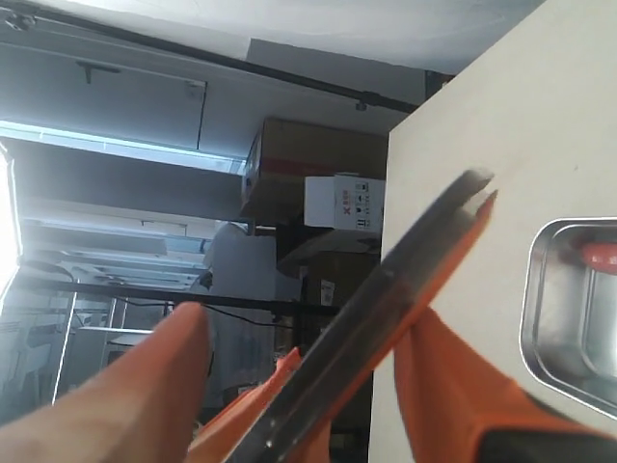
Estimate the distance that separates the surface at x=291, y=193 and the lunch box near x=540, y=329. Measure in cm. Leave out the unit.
172.4
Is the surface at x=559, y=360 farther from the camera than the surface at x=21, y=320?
no
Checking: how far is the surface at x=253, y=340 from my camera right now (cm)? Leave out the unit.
206.0
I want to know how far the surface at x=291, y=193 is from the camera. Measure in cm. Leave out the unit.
214.5
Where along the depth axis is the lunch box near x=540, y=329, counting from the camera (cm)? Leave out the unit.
45.7
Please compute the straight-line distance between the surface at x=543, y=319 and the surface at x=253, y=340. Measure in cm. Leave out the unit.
172.8
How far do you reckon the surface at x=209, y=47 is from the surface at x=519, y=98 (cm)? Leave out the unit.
57.4
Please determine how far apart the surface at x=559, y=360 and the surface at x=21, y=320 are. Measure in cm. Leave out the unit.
446.2
